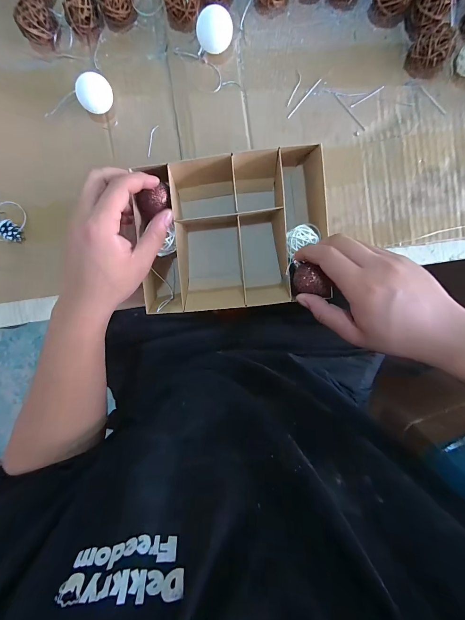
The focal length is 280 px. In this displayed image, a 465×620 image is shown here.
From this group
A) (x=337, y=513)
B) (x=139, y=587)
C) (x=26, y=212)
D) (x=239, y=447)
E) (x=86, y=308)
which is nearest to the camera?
(x=139, y=587)

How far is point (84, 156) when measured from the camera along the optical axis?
321mm

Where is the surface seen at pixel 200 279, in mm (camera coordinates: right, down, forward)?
(-42, -41, 351)

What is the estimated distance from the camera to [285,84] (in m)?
0.306

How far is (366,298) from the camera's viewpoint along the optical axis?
242 mm

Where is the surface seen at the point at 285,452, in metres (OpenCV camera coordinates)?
(0.049, 0.134, 0.284)

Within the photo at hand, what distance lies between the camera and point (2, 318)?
14.12 inches

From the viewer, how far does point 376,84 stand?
1.001 feet

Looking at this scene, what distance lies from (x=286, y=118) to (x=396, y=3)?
144 millimetres

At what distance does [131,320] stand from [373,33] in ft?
1.654

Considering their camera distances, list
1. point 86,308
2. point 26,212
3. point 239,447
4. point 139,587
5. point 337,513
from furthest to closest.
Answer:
point 26,212 → point 239,447 → point 86,308 → point 337,513 → point 139,587

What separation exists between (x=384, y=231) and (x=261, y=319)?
233mm

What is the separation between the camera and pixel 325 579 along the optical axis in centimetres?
19.9

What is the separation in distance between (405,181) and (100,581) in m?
0.446

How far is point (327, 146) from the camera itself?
1.037 feet

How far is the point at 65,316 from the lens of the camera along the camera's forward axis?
265mm

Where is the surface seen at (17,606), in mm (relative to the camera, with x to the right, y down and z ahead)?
(-125, 170, 171)

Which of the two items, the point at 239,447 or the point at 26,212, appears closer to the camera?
the point at 239,447

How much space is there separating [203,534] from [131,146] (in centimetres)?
38.9

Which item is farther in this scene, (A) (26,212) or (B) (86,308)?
(A) (26,212)

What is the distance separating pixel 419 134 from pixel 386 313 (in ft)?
0.766

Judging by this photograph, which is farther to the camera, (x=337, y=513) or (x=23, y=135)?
(x=23, y=135)

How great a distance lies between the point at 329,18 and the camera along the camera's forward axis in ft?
0.960
